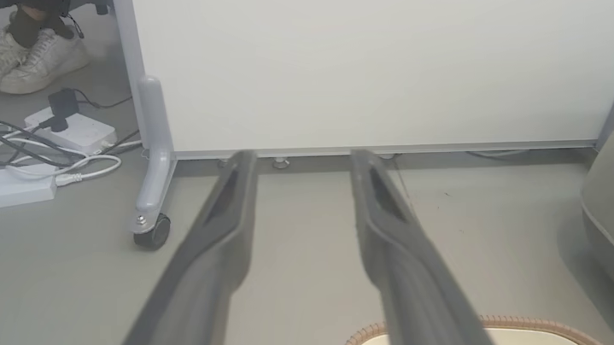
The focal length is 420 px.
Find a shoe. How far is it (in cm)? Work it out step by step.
Pixel: (58, 56)
Edges: (1, 80), (80, 38)
Size in the image = √((80 - 1)² + (80 - 38)²) = 89 px
Physical size ≈ 25.3 cm
Depth = focal length × physical size / size in the image = 420 × 25.3 / 89 = 119.4 cm
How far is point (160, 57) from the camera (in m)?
0.71
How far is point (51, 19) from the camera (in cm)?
121.7
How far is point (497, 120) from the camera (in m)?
0.86
